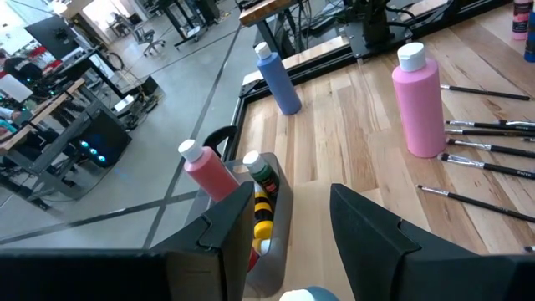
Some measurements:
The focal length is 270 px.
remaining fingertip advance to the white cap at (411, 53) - 22.4 centimetres
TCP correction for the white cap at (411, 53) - right: 14.8 centimetres, up: 5.8 centimetres
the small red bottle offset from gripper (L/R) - left: 10.4 centimetres
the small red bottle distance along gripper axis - 26.4 centimetres
